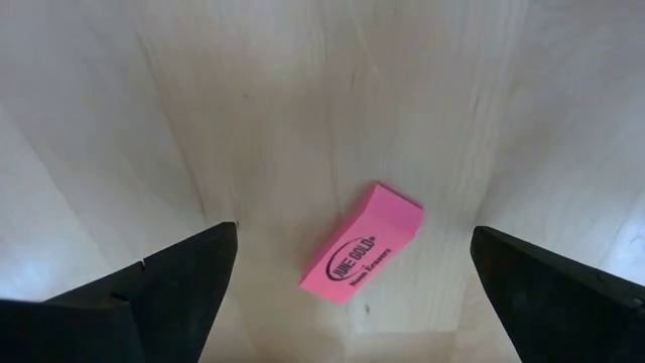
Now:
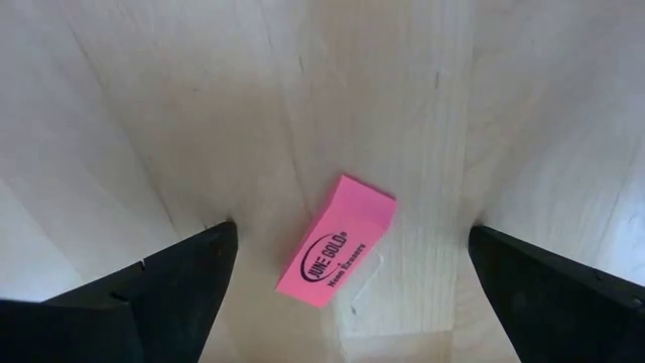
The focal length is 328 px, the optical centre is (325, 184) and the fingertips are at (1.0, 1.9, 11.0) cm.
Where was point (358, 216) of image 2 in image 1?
[388, 222]
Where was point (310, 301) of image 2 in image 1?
[331, 299]
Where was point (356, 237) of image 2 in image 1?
[383, 242]
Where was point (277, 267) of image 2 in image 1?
[303, 266]
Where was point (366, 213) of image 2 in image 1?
[395, 220]
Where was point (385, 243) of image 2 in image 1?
[408, 248]
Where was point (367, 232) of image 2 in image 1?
[394, 238]
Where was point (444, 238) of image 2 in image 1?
[461, 245]
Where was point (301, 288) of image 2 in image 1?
[324, 286]
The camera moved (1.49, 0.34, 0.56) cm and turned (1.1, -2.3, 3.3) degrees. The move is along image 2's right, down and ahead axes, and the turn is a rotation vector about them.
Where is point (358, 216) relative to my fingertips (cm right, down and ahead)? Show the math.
Match in image 1: (388, 222)
Lens distortion: small
Without the rotation = (388, 222) rotated by (-1.1, 2.3, -3.3) degrees = (404, 225)
Disparity in x = 404 - 358 = 46 px
Pixels from centre = 404 - 325 = 79 px
Depth = (focal length · move right - pixels from centre · move ahead) / disparity = (328 · 1.49 - 79 · 0.56) / 46 = (488.72 - 44.24) / 46 = 444.48 / 46 = 9.7 cm
Right of the camera = (x - centre x) · depth / focal length = (358 - 325) · 9.7 / 328 = 1.0 cm
Down from the camera = (y - centre y) · depth / focal length = (216 - 184) · 9.7 / 328 = 0.9 cm
Offset = (right, down, depth) - fingertips = (1.0, 0.9, 9.7) - (1.0, 1.9, 11.0) = (0.0, -1.0, -1.3) cm
Between the fingers? maybe
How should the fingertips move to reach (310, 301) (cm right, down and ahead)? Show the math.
Match in image 1: (331, 299)
Lens distortion: small
Without the rotation = (331, 299) rotated by (-1.1, 2.3, -3.3) degrees = (351, 305)
Disparity in x = 351 - 310 = 41 px
Pixels from centre = 351 - 325 = 26 px
Depth = (focal length · move right - pixels from centre · move ahead) / disparity = (328 · 1.49 - 26 · 0.56) / 41 = (488.72 - 14.56) / 41 = 474.16 / 41 = 11.6 cm
Right of the camera = (x - centre x) · depth / focal length = (310 - 325) · 11.6 / 328 = -0.5 cm
Down from the camera = (y - centre y) · depth / focal length = (301 - 184) · 11.6 / 328 = 4.1 cm
Offset = (right, down, depth) - fingertips = (-0.5, 4.1, 11.6) - (1.0, 1.9, 11.0) = (-1.5, 2.2, 0.6) cm
Between the fingers? no
